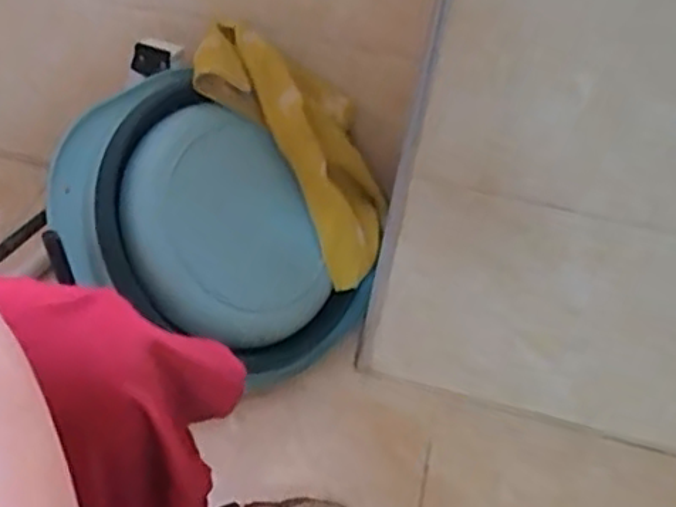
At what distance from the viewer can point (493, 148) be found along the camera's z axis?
75.7 cm

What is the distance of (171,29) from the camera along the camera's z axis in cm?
100.3

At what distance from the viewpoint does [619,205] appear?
0.77 m

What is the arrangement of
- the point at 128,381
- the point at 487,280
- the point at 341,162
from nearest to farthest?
the point at 128,381
the point at 487,280
the point at 341,162

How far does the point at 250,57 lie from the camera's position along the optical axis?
2.951 ft

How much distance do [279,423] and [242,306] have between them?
0.442 feet

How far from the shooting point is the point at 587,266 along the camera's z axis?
822 mm

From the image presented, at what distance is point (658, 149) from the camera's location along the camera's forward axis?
2.383 feet

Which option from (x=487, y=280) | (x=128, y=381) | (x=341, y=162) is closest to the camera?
(x=128, y=381)

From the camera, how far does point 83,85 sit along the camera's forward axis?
1.08 meters

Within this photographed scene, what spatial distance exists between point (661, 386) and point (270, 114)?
507mm

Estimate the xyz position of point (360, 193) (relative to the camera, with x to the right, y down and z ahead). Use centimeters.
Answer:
(2.5, -7.3, 99.1)

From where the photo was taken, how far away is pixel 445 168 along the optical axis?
0.78 m

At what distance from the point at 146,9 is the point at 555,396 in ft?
2.21

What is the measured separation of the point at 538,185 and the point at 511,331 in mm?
188

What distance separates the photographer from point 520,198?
0.79m

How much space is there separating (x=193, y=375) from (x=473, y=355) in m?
0.55

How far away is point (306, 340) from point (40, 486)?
0.67m

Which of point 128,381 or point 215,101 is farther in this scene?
point 215,101

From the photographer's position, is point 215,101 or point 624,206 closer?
point 624,206

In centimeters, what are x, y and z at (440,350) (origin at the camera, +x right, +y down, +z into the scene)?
(11.3, 10.8, 92.2)

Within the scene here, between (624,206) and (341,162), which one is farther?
(341,162)

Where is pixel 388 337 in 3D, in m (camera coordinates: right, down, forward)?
(0.055, 0.094, 0.927)
